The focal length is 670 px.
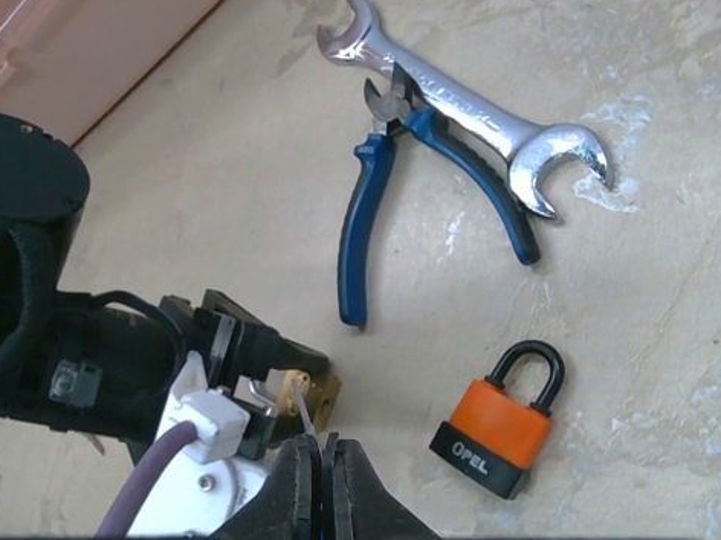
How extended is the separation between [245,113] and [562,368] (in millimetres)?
292

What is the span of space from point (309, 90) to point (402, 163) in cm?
9.9

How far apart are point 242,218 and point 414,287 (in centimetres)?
14.8

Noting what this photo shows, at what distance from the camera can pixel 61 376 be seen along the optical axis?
0.255m

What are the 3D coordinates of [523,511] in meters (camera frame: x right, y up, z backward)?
(0.077, -0.115, -0.311)

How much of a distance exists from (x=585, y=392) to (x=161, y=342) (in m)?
0.194

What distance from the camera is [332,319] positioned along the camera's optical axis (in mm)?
397

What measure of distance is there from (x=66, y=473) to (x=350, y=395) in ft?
0.889

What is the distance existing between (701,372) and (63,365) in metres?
0.265

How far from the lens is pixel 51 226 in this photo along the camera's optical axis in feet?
0.692

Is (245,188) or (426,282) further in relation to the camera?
(245,188)

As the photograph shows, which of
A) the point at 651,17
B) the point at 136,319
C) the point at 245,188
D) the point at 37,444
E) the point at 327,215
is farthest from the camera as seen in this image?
the point at 37,444

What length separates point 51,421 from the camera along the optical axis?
26.7 centimetres

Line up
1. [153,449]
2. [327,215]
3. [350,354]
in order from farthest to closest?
[327,215] > [350,354] > [153,449]

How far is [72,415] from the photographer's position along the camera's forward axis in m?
0.266

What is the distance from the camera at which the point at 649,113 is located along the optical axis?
0.326 meters

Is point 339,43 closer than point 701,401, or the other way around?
point 701,401

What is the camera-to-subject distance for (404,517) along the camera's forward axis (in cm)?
9.1

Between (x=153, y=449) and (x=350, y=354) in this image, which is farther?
(x=350, y=354)

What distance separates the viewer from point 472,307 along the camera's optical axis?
350 mm

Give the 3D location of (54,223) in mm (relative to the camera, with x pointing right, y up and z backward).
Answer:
(-99, 15, -211)

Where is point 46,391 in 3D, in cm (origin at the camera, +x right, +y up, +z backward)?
(-12.5, -4.8, -25.5)

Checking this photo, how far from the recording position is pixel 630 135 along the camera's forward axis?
1.076ft
